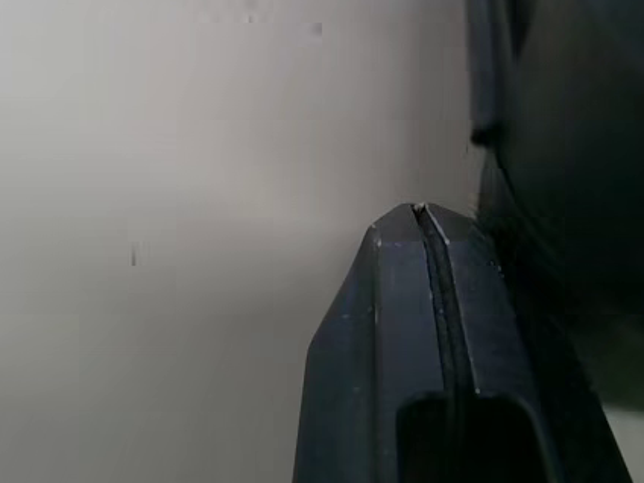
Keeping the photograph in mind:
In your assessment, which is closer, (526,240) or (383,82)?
(526,240)

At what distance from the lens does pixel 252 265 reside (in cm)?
10.3

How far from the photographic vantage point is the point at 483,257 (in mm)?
72

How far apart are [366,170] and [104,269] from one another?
0.158 ft

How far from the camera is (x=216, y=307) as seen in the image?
0.326 ft

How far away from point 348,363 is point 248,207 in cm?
5.1

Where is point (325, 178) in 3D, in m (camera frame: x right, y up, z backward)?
(0.001, 0.012, -0.111)

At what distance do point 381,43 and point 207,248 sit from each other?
56 millimetres

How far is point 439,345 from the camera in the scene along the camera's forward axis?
0.206ft

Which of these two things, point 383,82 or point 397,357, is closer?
point 397,357

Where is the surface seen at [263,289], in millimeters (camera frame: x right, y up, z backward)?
(-9, -8, -101)

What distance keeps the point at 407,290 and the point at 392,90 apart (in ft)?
0.205

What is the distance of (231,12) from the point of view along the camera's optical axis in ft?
0.429

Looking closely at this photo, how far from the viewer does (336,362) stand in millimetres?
65

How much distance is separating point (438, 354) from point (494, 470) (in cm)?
1.3

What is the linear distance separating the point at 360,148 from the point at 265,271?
0.030 m

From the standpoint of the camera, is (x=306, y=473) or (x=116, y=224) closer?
(x=306, y=473)

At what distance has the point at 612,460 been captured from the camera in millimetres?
57

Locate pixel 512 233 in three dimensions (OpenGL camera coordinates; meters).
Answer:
(0.025, 0.001, -0.078)

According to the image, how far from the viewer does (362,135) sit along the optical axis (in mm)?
115

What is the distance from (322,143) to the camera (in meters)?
0.114
